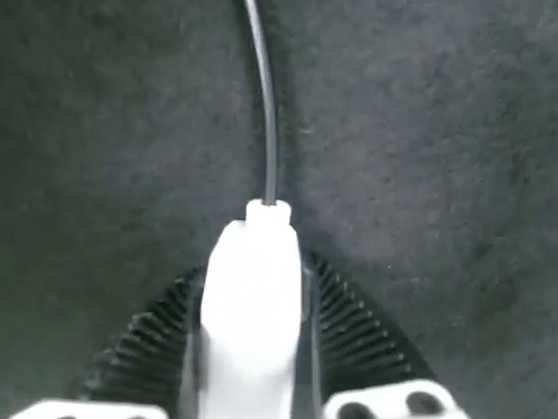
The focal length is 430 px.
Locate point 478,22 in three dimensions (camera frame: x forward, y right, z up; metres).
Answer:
(0.092, 0.042, 0.040)

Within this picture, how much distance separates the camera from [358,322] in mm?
98

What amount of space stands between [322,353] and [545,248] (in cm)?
7.2

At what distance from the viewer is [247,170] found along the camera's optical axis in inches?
4.37

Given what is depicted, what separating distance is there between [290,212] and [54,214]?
0.06 m

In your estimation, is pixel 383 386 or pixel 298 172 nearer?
pixel 383 386

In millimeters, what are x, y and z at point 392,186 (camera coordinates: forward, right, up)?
(110, 29, 6)

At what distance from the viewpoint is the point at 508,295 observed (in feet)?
0.41

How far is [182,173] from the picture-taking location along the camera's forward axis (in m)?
0.11

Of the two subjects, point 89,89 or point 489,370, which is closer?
point 89,89

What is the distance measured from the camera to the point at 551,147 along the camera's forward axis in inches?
4.16

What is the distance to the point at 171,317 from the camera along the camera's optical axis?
0.10 meters

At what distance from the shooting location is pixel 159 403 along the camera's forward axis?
79 millimetres

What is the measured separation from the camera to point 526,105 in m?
0.10

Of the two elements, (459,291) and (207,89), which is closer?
(207,89)

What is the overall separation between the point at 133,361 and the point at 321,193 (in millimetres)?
59

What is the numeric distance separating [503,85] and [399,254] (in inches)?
1.95

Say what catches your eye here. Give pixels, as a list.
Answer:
- white plug (250,315)
